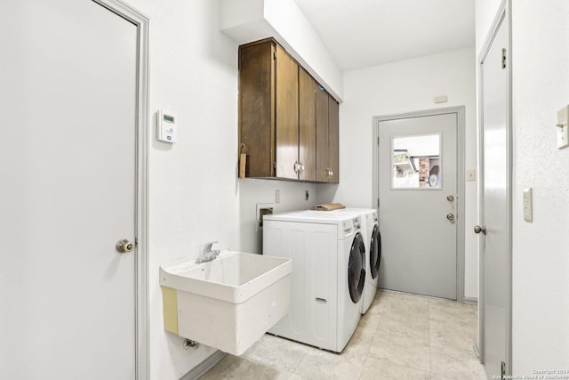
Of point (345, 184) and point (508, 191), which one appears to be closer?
point (508, 191)

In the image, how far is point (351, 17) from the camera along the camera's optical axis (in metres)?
2.41

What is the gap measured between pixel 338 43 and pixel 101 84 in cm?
234

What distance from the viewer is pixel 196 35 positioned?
1728 mm

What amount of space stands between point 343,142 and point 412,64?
3.77 ft

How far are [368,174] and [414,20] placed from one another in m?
1.61

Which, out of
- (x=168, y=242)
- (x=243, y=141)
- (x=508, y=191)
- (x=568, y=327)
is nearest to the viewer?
(x=568, y=327)

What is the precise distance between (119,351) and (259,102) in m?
1.72

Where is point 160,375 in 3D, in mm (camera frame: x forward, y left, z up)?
(1489, 671, -1000)

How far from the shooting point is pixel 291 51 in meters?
2.22

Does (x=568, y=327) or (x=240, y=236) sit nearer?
(x=568, y=327)

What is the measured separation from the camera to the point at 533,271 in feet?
3.21

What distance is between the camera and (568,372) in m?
0.75

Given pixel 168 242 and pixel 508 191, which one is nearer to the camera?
pixel 508 191

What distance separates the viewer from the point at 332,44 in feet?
9.34

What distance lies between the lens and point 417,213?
10.2 feet

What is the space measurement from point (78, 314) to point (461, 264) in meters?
3.27

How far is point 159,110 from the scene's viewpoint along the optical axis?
4.86 feet

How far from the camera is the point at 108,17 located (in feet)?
4.15

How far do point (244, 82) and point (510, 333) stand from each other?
2.16 meters

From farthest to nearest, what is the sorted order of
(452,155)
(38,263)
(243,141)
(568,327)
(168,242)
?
(452,155)
(243,141)
(168,242)
(38,263)
(568,327)

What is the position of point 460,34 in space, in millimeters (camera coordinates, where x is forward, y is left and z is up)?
(2643, -1685, 1493)

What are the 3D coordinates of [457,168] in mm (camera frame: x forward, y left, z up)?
(2936, -1843, 227)
